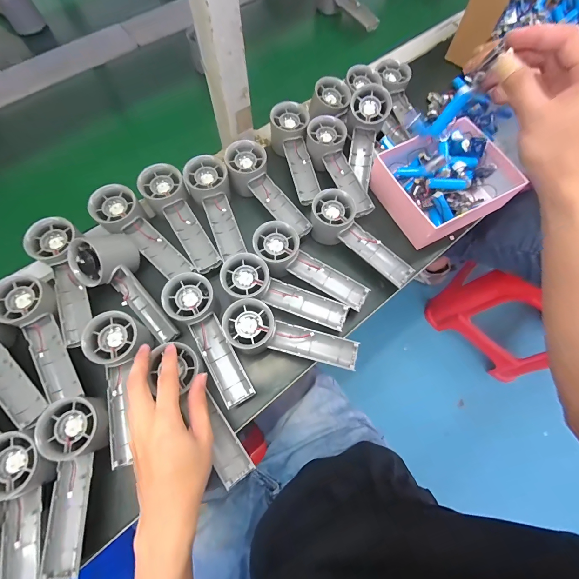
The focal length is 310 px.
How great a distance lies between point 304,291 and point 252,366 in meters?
0.11

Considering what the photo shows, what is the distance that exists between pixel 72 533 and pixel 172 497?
0.13 m

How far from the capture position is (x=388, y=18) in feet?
2.38

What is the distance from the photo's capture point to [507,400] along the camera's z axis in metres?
1.01

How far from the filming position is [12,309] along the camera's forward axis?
346mm

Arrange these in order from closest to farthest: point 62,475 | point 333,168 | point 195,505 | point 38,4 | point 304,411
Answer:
1. point 195,505
2. point 62,475
3. point 333,168
4. point 304,411
5. point 38,4

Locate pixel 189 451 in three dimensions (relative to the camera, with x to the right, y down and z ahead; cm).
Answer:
(-8.8, 14.2, 27.0)

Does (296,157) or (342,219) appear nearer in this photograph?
(342,219)

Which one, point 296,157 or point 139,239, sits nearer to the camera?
point 139,239

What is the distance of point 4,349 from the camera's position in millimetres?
346

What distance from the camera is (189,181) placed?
411mm

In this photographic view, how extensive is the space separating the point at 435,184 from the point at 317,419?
406mm

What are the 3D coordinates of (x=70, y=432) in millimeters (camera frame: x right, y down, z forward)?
(-219, 143, 309)

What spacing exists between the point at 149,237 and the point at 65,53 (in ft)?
1.56

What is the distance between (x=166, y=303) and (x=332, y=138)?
326 mm

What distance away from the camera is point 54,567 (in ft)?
0.94

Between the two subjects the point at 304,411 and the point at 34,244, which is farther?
the point at 304,411

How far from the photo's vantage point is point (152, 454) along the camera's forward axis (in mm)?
258

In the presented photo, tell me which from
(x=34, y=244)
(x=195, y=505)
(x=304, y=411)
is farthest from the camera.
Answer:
(x=304, y=411)

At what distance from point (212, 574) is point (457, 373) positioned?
99.4 centimetres

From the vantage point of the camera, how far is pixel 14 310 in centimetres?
34.6

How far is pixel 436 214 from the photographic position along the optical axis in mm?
444

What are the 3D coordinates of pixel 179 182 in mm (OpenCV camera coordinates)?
(-145, -141, 408)
